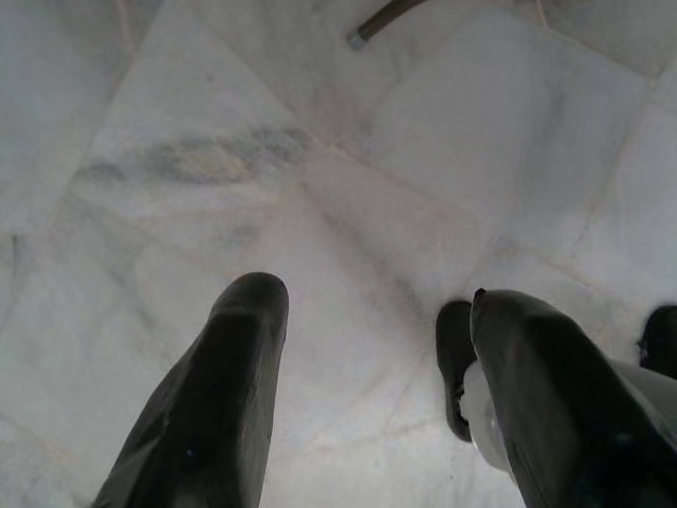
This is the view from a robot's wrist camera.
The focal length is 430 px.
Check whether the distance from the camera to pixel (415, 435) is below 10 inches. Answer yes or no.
No.
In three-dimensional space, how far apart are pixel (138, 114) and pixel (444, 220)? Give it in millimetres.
About 526 millimetres.
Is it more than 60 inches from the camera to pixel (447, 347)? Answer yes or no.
No.
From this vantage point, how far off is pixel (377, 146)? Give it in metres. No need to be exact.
It's 0.66 metres away.
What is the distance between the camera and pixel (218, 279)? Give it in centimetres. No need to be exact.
69 centimetres.
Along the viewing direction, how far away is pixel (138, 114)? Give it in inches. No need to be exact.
About 28 inches.
